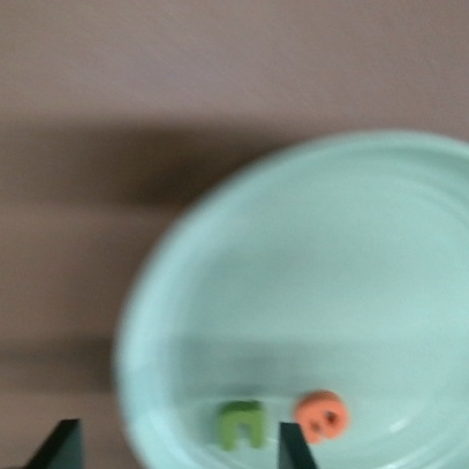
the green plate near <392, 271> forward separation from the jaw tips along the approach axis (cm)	3.9
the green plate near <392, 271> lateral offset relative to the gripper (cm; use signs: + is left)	-9.1
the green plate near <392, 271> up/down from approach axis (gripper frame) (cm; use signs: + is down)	-5.9
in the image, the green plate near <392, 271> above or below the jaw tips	above
